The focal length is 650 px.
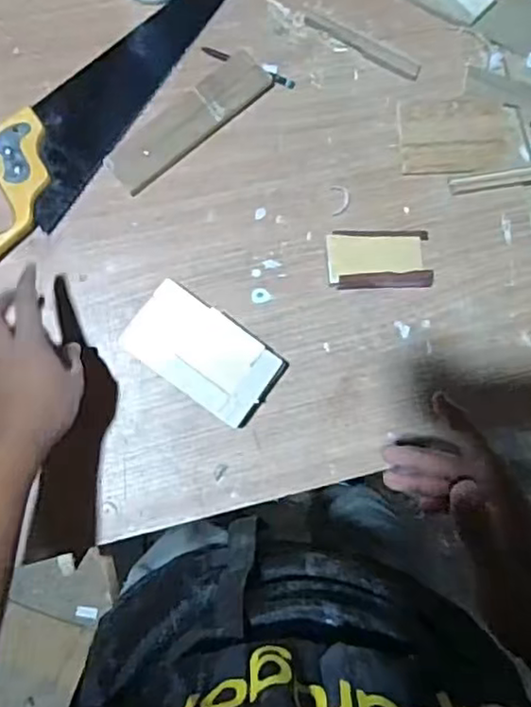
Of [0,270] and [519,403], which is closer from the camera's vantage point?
[0,270]

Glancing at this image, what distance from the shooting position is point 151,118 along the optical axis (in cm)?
64.4

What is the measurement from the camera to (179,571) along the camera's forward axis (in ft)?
1.808

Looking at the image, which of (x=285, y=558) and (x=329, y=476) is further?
(x=329, y=476)

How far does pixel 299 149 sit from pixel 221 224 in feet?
0.378

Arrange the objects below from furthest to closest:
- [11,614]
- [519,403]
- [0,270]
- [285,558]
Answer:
1. [11,614]
2. [519,403]
3. [0,270]
4. [285,558]

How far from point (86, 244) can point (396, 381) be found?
0.343 meters

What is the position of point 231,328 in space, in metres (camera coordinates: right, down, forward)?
(-0.033, -0.025, 0.615)

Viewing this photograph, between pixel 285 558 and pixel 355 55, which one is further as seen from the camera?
pixel 355 55

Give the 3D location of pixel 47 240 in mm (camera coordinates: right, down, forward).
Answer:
(-217, -114, 631)

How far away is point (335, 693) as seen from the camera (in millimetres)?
329

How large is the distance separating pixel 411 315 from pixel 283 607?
361 mm

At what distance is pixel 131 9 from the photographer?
0.661 meters

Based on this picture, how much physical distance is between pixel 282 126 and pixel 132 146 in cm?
15.8

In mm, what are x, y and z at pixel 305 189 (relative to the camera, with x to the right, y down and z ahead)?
(41, -173, 670)

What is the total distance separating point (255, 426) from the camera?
0.651m

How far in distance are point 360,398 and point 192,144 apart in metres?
0.310

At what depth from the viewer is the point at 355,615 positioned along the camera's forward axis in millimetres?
409

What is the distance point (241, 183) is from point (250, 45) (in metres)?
0.153

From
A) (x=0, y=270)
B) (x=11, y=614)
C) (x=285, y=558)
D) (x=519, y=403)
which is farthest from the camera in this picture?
(x=11, y=614)

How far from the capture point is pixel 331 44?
68.4 centimetres

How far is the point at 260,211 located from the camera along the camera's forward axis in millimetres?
664

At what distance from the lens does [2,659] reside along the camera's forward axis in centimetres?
129.8
